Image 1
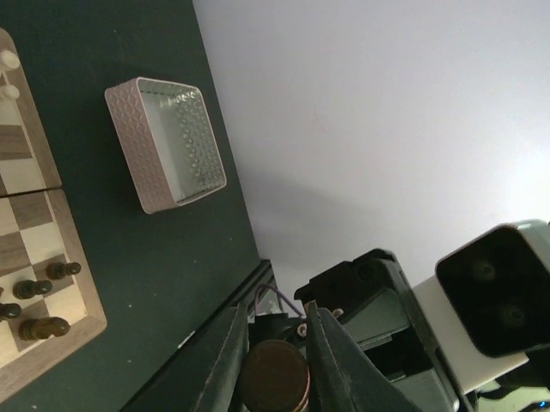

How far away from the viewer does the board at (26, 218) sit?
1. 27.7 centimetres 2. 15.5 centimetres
1.

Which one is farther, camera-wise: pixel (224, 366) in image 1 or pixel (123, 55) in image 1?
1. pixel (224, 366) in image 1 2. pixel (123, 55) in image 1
2.

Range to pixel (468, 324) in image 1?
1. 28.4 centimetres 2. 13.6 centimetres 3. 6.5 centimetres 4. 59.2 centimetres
2.

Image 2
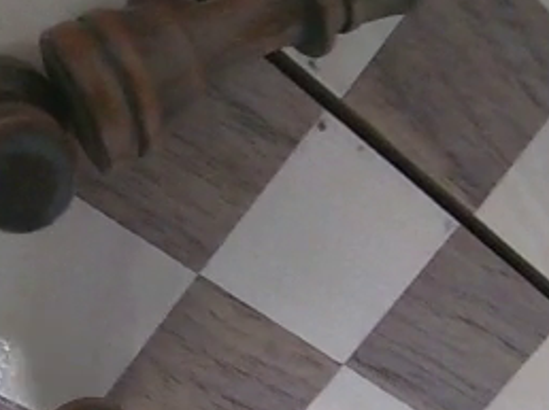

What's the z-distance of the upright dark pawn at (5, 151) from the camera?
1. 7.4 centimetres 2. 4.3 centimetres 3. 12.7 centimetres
1.

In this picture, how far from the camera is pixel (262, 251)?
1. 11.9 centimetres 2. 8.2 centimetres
1.

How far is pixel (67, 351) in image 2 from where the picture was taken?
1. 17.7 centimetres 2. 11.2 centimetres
2.

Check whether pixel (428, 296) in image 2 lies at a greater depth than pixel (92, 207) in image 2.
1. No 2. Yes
2.

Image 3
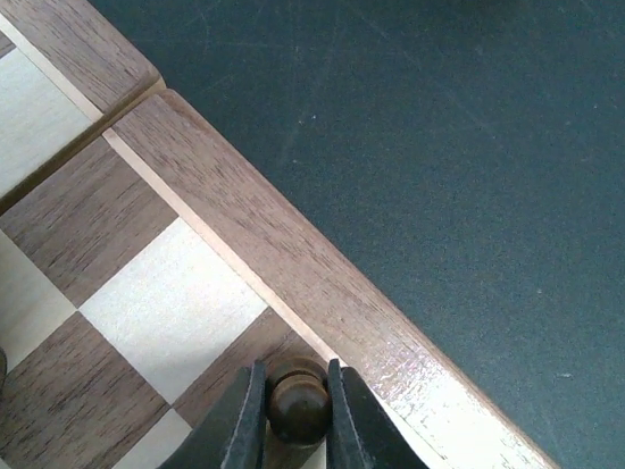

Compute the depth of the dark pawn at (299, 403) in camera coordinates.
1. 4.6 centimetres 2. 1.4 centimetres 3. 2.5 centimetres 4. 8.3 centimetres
4.

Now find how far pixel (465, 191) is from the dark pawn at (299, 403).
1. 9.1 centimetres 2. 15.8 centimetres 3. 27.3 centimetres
1.

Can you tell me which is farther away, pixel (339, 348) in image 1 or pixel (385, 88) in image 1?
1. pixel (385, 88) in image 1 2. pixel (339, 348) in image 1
1.

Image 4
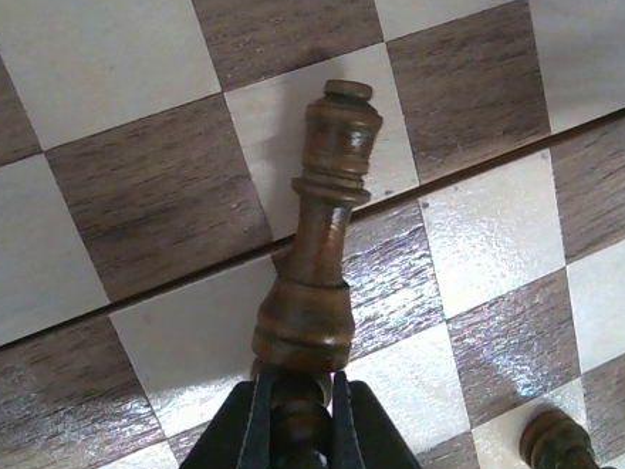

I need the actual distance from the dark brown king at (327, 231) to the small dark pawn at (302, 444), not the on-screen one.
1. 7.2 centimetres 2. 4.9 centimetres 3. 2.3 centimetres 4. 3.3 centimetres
4.

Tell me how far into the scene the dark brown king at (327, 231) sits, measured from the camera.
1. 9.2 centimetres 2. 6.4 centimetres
1.

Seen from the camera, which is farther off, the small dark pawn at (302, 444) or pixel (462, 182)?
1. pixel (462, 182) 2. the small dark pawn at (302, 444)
1.

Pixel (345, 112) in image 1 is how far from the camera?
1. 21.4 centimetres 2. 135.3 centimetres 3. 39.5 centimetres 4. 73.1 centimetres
4.

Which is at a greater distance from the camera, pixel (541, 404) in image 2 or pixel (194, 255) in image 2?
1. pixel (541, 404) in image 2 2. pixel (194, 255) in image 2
1.

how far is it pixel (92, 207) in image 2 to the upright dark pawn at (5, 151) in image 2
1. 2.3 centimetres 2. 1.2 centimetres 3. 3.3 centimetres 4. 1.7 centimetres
3.

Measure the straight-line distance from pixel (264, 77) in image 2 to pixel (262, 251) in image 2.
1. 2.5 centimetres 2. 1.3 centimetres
1.

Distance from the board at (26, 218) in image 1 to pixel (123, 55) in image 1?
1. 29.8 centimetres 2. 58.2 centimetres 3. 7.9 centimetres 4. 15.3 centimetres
1.

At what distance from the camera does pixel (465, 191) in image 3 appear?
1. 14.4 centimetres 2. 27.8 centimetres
1.

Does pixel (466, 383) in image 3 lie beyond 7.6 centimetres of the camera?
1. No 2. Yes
2.

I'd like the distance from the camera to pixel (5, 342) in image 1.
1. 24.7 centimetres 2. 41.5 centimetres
1.

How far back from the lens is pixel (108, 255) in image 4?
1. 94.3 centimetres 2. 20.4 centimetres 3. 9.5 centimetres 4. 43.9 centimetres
3.

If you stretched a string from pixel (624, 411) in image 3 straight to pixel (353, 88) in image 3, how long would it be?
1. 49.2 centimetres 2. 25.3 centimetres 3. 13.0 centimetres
3.

